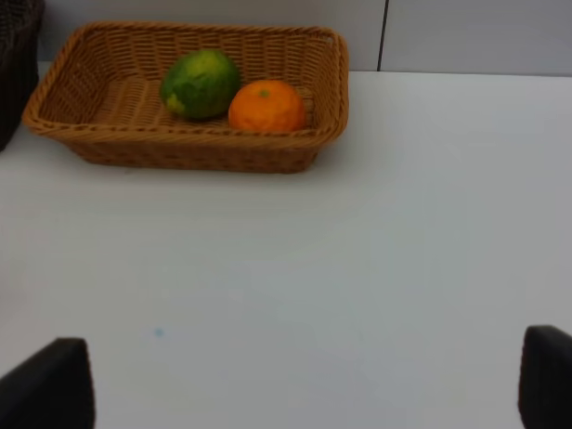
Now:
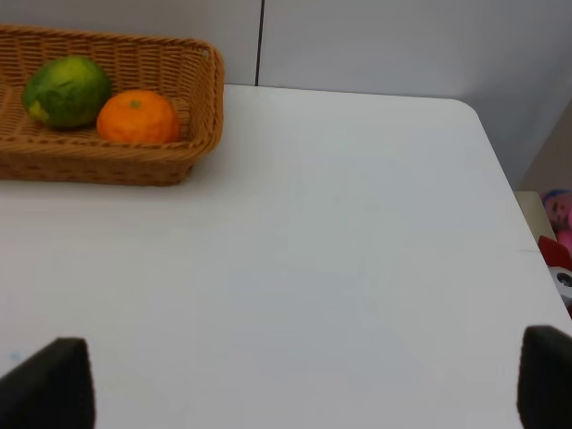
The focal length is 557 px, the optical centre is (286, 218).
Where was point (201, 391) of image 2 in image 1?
[330, 375]
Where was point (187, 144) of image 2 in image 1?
[314, 131]
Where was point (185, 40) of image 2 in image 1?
[309, 28]
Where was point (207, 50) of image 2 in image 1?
[331, 37]
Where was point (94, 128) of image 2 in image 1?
[225, 118]
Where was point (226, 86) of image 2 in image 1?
[351, 73]
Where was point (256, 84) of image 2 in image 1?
[380, 69]
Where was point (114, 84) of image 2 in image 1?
[242, 75]
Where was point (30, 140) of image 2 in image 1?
[170, 130]
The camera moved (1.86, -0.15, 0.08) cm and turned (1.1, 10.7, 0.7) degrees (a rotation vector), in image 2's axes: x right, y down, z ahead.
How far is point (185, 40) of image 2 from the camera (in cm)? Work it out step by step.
In image 1: (309, 28)
Lens distortion: small
Without the rotation = (309, 28) rotated by (-1.1, -10.7, -0.7) degrees = (202, 38)
Shift in x = 202 - 185 = 17 px
Pixels from centre = 202 - 286 = -84 px
Depth = (focal length * move right - pixels from centre * move ahead) / shift = (557 * 1.86 - (-84) * 0.08) / 17 = (1036.02 - (-6.72)) / 17 = 1042.74 / 17 = 61.3 cm
